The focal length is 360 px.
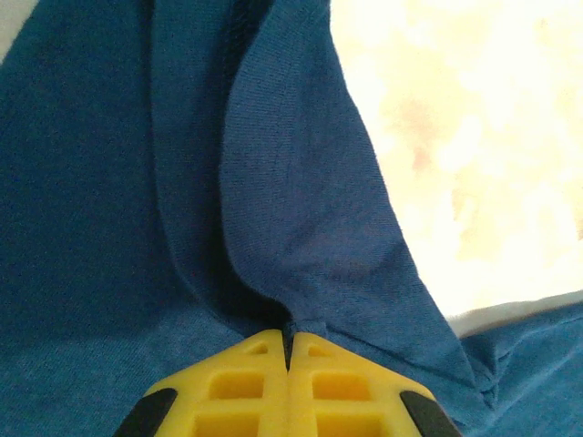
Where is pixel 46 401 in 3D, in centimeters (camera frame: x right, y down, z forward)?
(-6.3, 4.7, 9.3)

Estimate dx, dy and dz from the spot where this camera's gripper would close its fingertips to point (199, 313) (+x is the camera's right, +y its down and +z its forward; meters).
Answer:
(-0.026, -0.007, 0.012)

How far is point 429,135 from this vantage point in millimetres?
133

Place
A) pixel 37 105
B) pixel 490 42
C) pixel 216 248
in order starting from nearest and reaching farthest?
pixel 37 105 < pixel 216 248 < pixel 490 42

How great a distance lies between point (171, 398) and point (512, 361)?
0.577 ft

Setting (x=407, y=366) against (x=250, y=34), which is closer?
(x=250, y=34)

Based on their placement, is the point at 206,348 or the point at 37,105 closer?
the point at 37,105

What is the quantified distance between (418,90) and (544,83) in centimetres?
7.2

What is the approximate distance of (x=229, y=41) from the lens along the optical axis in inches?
3.76

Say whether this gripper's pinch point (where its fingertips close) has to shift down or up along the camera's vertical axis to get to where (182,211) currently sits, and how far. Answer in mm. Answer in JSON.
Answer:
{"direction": "up", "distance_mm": 37}

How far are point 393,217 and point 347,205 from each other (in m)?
0.020

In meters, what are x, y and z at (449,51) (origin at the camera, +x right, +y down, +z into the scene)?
(0.060, -0.063, 0.131)

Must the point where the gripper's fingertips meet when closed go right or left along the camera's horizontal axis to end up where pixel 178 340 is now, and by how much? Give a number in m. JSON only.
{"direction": "left", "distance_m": 0.032}

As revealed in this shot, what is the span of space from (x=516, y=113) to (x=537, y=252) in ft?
0.230

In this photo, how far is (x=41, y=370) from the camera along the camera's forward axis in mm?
91

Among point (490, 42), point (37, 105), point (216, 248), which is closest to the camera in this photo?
point (37, 105)

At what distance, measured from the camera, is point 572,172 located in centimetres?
17.4

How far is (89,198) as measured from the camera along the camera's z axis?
0.090 metres

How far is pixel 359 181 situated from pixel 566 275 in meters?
0.148

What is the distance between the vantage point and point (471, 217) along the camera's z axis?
0.492 ft

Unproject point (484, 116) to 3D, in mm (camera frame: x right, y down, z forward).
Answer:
(80, -42, 143)

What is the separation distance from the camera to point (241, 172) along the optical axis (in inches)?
3.89

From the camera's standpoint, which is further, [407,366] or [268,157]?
[407,366]

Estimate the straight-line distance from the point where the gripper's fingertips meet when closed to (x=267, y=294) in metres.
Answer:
0.019

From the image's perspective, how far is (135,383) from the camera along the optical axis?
0.102m

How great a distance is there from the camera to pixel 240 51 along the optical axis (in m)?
0.096

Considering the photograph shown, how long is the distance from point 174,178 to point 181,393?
5.5 centimetres
